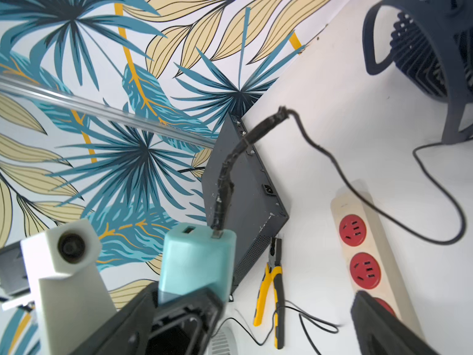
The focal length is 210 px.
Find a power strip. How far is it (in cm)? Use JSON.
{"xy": [374, 221], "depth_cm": 25.6}
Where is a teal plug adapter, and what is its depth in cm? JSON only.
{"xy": [197, 260], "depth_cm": 11.6}
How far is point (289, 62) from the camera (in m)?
0.522
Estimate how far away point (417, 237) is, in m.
0.227
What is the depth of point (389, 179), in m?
0.264
